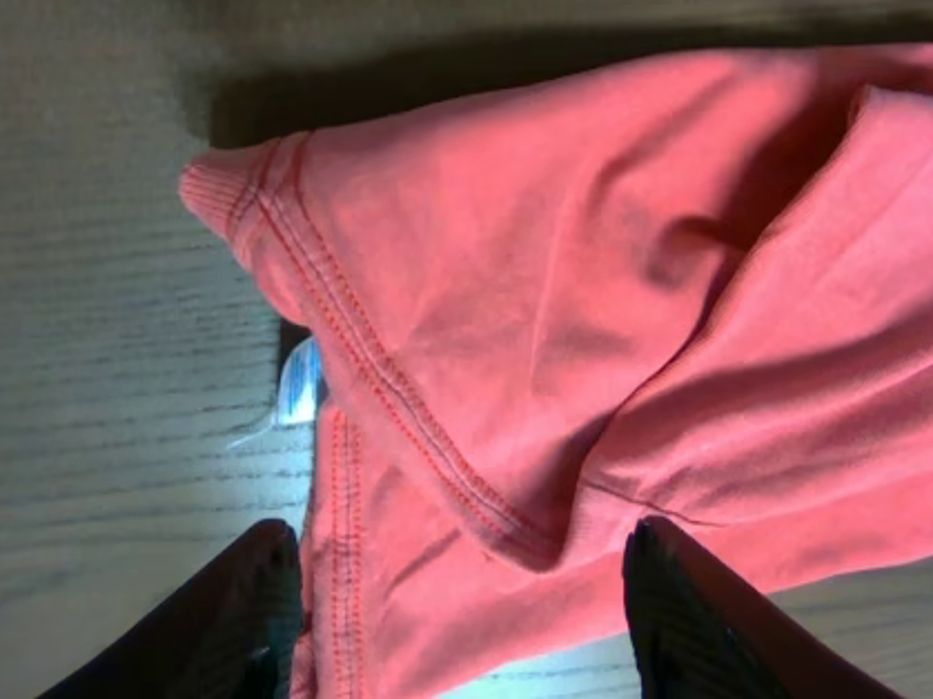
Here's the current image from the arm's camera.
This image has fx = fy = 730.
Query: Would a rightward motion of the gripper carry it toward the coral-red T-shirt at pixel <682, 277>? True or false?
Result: true
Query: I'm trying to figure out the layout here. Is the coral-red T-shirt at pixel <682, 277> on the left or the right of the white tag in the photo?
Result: right
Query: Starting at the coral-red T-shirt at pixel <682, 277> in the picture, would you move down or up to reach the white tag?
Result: down
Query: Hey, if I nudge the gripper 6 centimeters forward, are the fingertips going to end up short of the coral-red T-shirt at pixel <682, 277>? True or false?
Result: true
